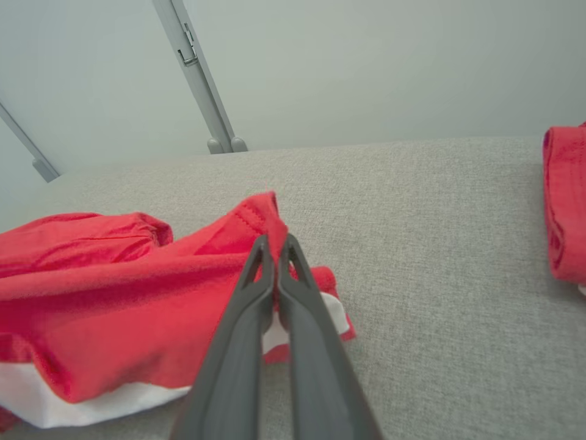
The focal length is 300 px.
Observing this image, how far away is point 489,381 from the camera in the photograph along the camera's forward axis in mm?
130

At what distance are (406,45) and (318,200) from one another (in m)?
0.357

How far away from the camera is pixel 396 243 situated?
0.640ft

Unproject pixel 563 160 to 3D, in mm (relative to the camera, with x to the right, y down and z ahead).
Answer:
(162, -36, 190)

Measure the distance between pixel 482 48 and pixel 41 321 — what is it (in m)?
0.561

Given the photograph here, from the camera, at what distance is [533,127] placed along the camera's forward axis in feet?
1.548

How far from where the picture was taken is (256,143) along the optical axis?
694mm

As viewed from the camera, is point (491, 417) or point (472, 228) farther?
point (472, 228)

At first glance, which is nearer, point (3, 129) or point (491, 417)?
point (491, 417)

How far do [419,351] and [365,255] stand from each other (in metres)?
0.063

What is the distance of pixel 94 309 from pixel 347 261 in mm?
140

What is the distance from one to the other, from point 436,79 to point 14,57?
106.7cm

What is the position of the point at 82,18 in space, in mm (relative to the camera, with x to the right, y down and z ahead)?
(-462, -445, 607)

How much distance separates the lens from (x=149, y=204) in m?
0.309

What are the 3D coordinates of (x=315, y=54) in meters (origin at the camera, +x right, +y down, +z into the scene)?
(0.039, -0.281, 0.515)

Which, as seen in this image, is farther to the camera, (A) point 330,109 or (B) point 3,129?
(B) point 3,129

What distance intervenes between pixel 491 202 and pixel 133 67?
2.465 feet

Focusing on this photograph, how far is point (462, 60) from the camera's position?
17.66 inches

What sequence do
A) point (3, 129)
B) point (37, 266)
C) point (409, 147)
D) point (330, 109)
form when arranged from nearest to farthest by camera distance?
point (37, 266), point (409, 147), point (330, 109), point (3, 129)

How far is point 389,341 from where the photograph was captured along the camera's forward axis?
15.0 centimetres

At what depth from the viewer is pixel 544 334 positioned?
13.9 cm

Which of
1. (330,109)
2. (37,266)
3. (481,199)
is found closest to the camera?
(37,266)

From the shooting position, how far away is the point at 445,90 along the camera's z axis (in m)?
0.484
